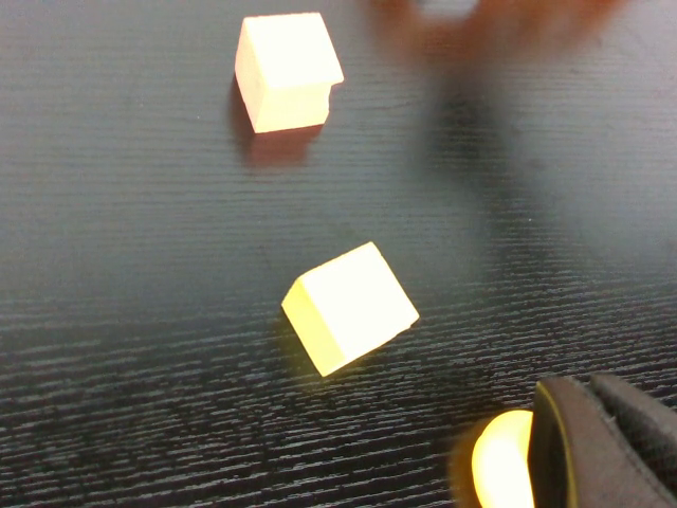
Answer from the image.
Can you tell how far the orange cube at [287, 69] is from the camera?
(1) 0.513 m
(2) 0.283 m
(2)
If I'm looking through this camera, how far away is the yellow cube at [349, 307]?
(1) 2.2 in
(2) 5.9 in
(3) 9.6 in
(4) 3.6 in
(3)
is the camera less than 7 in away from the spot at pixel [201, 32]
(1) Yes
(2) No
(2)
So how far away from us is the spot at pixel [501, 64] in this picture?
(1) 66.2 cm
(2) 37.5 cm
(2)
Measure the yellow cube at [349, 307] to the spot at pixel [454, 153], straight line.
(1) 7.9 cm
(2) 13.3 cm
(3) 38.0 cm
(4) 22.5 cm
(2)
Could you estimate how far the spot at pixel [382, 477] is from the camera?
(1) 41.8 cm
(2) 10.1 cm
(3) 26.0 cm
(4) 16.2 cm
(3)
